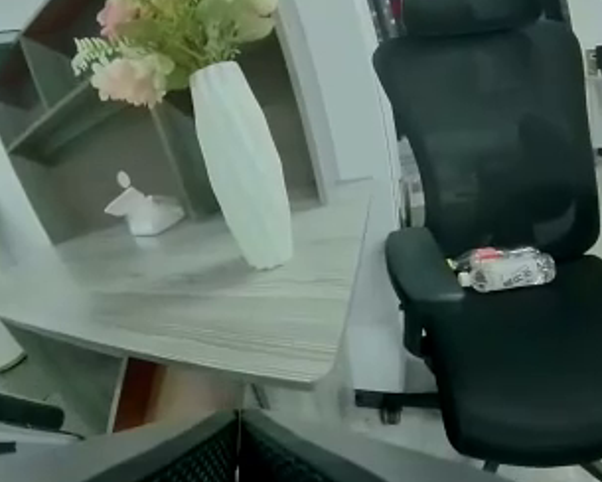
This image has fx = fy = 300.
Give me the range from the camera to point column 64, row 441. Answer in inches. approx. 5.4 inches
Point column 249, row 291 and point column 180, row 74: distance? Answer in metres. approx. 0.219 metres
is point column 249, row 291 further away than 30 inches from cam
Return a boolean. false
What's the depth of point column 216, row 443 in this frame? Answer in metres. approx. 0.080 metres
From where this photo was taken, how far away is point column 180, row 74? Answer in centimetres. approx. 24.4 centimetres
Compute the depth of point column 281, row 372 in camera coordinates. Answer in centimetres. approx. 18.8 centimetres
